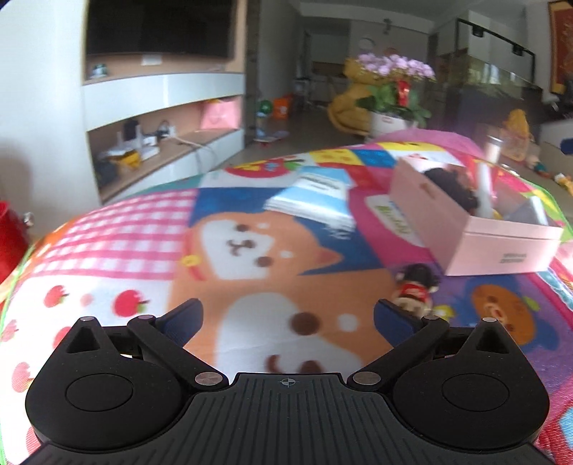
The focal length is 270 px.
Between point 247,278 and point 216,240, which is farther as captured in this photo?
point 216,240

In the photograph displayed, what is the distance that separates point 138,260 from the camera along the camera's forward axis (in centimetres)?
23.3

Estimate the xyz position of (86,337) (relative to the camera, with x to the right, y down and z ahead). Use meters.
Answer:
(-0.072, 0.037, 0.072)

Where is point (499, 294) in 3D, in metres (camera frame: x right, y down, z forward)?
(0.223, 0.061, 0.210)

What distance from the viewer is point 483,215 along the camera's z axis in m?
0.29

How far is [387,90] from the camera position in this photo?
111.1 centimetres

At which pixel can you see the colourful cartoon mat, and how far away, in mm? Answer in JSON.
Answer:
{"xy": [118, 233], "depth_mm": 265}

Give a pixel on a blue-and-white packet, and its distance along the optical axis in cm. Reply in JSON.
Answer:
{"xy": [315, 197], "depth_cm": 29.7}

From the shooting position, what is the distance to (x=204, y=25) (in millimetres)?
1443

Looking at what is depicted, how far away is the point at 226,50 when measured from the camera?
72.40 inches

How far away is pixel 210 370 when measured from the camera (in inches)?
2.51

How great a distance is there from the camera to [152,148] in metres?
1.45

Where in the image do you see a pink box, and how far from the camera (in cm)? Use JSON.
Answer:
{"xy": [501, 247], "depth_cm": 21.4}

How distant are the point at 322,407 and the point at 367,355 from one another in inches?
5.23

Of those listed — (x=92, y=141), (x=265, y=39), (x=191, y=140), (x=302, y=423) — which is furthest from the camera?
(x=265, y=39)

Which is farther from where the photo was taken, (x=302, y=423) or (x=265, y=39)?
(x=265, y=39)

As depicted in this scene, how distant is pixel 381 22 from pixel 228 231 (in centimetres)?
584.2

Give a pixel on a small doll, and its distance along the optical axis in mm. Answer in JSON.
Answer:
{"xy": [415, 286], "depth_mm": 188}

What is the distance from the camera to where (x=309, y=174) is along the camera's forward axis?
32.8 cm

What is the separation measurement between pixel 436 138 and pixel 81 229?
0.97 metres

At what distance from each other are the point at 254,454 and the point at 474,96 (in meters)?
2.57
